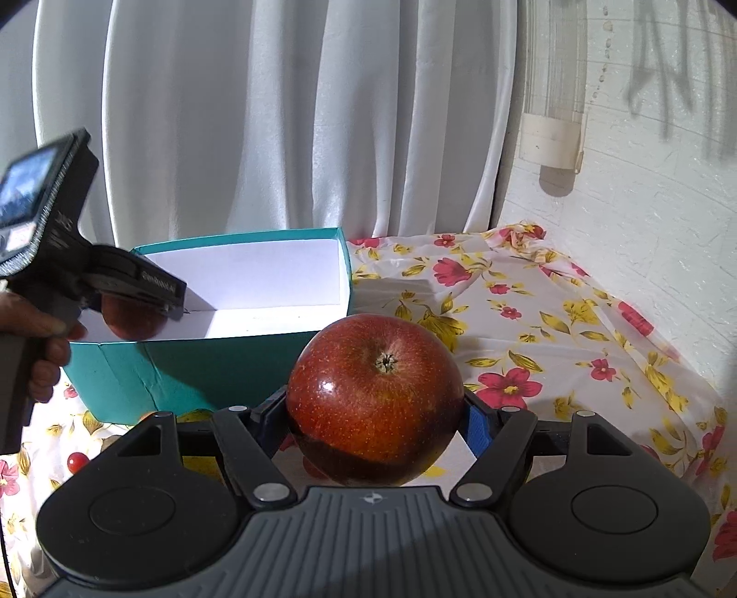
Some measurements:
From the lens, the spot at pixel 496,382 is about thirty-four centimetres away.
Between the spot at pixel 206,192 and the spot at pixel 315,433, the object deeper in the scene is the spot at pixel 206,192.
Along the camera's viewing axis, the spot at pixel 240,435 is eight centimetres out.
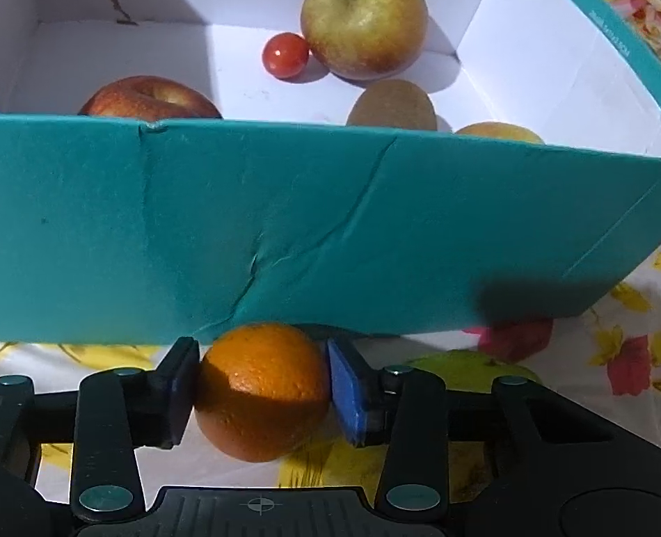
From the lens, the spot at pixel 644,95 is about twenty centimetres away.
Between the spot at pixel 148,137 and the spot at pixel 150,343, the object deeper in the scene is the spot at pixel 150,343.
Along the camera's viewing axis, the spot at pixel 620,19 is twenty centimetres out.
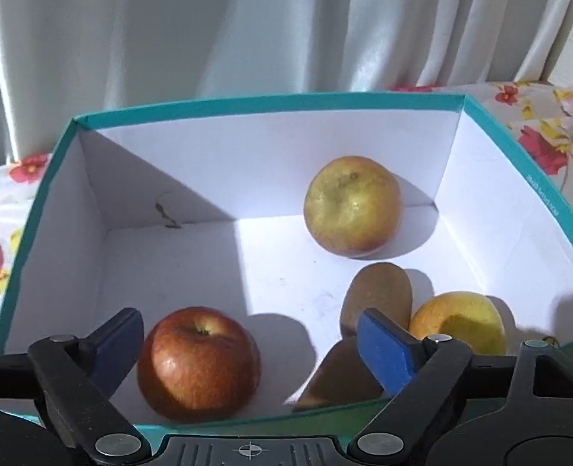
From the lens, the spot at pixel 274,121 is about thirty centimetres away.
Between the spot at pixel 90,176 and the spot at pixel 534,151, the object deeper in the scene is the spot at pixel 534,151.
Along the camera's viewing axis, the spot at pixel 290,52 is forty-three centimetres out.
